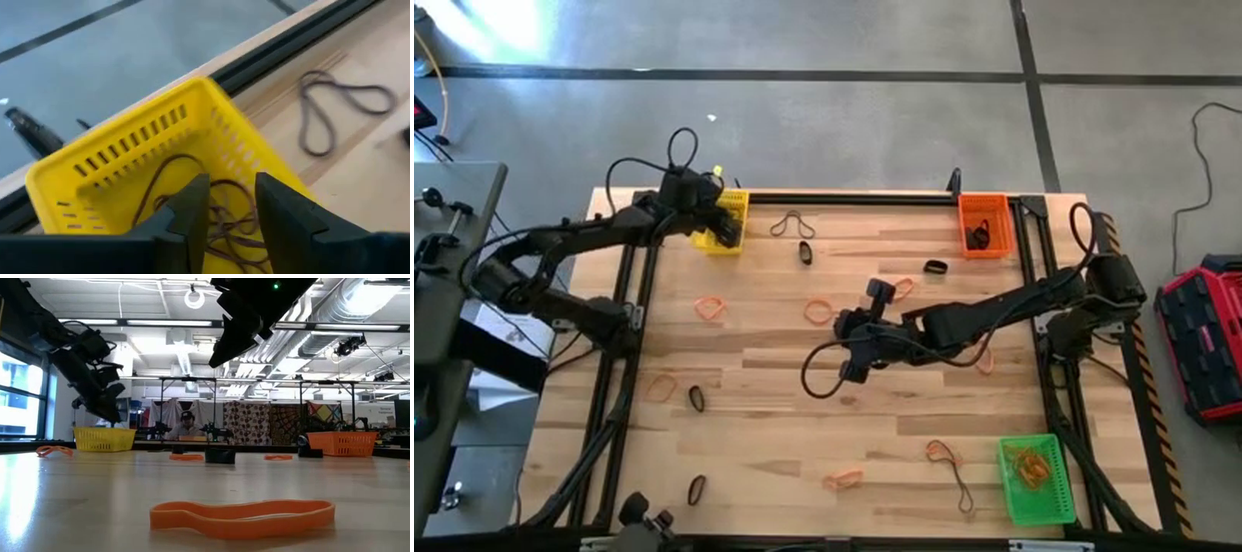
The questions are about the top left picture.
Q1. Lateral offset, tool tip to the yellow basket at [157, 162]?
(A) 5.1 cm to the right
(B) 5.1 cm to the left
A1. B

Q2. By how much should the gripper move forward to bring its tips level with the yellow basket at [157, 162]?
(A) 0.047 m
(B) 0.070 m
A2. B

